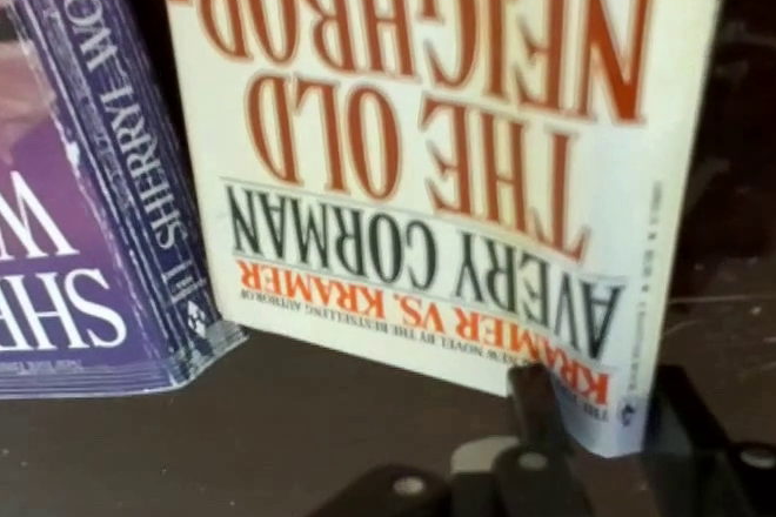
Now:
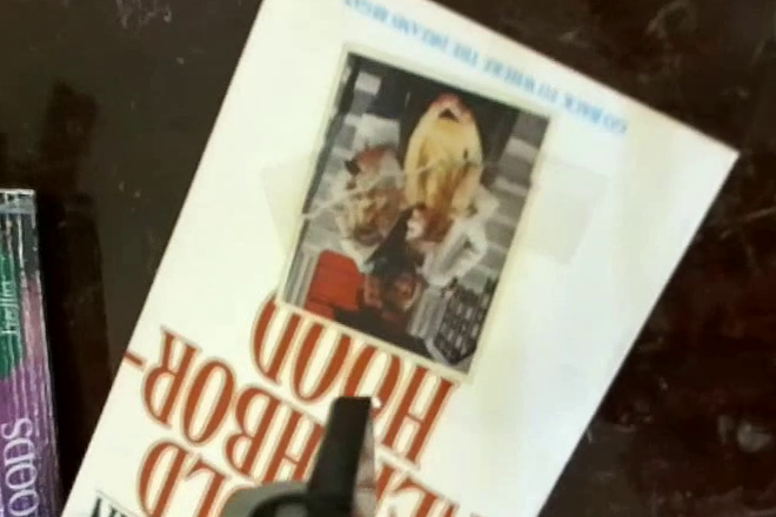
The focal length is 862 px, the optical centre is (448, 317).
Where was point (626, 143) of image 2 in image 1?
out of view
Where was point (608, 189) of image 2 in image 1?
out of view
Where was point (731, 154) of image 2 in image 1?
out of view
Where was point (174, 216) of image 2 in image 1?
out of view
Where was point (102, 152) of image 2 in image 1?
out of view
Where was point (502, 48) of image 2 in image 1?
out of view
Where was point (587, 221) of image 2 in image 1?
out of view
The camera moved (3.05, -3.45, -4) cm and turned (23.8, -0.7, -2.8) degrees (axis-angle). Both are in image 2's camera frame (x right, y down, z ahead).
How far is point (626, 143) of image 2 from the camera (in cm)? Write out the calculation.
Same point in image 1: out of view, so can't triangulate
Depth: about 18.9 cm
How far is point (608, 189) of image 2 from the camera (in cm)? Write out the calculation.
Same point in image 1: out of view, so can't triangulate
Depth: about 19.1 cm
